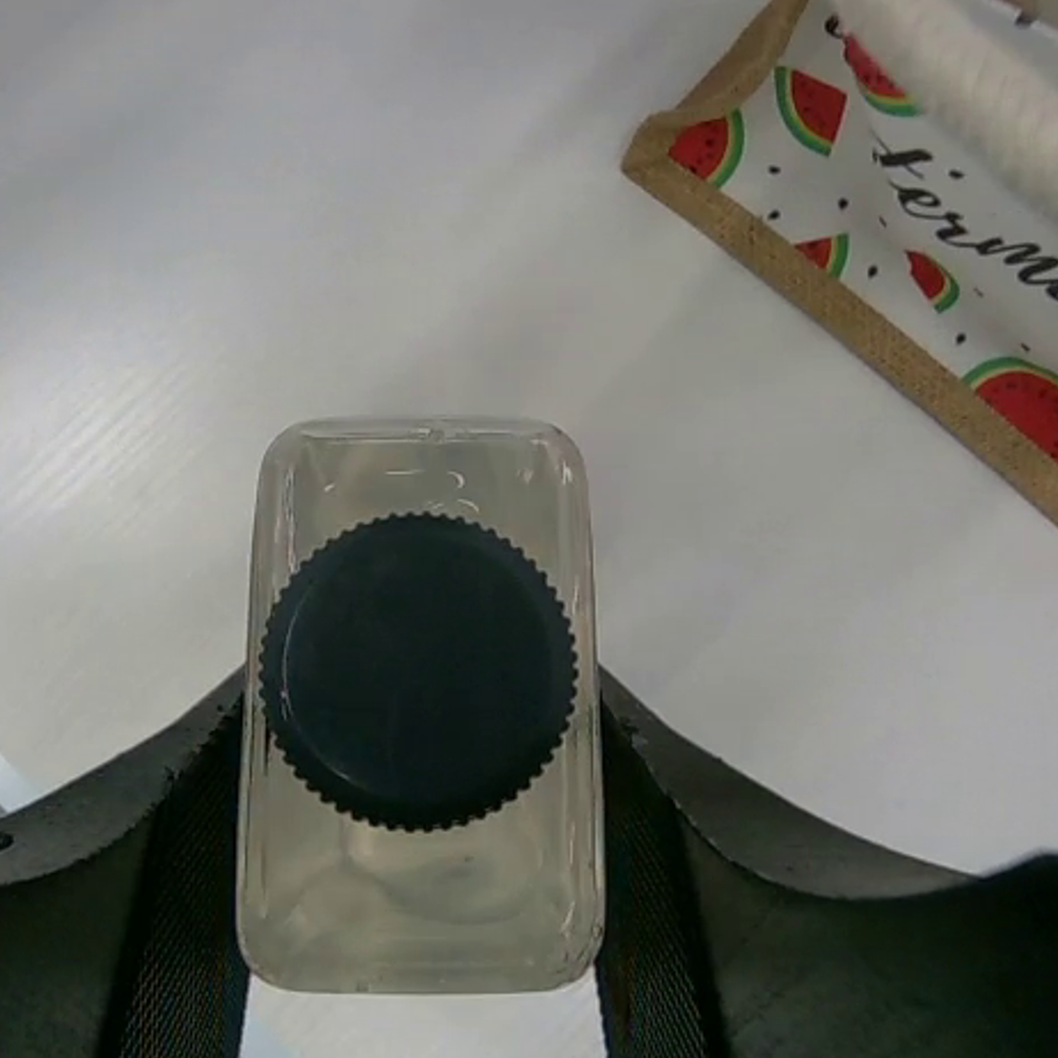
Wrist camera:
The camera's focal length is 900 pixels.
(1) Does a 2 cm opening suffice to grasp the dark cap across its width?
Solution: No
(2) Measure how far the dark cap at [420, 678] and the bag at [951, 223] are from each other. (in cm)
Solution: 22.0 cm
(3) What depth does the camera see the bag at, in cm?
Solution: 23.4 cm
